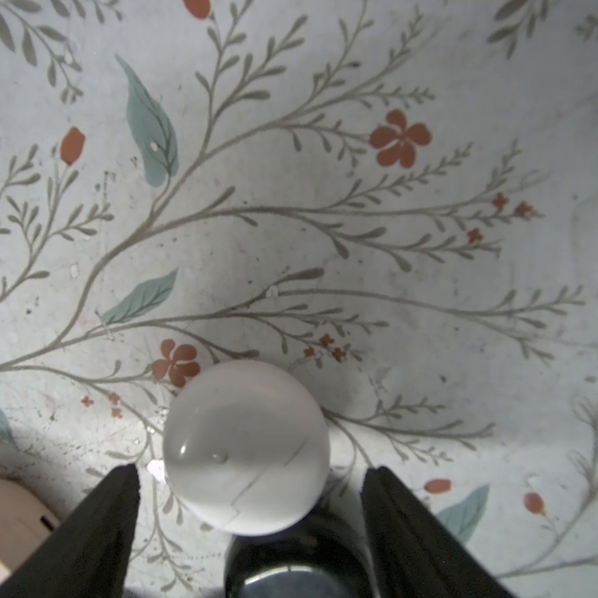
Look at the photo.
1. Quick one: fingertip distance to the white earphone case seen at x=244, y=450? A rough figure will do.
The white earphone case seen at x=244, y=450 is located 1 centimetre from the end effector's fingertips.
